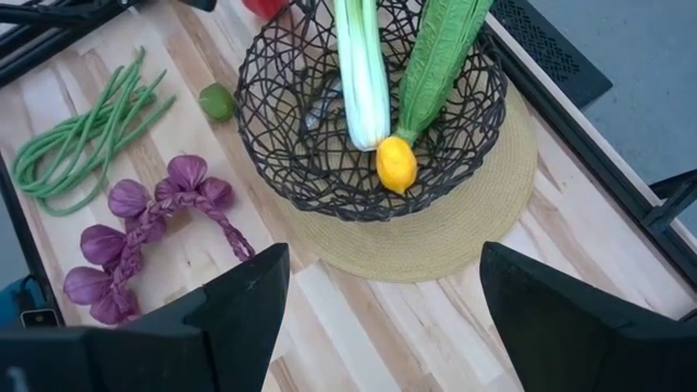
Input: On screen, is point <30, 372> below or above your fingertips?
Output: below
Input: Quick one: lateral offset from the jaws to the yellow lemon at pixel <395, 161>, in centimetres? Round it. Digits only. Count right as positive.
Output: +4
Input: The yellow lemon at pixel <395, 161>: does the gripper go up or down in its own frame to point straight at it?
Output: down
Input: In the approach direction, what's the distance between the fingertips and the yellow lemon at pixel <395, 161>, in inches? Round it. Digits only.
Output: 13
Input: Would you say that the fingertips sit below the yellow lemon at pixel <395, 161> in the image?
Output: yes
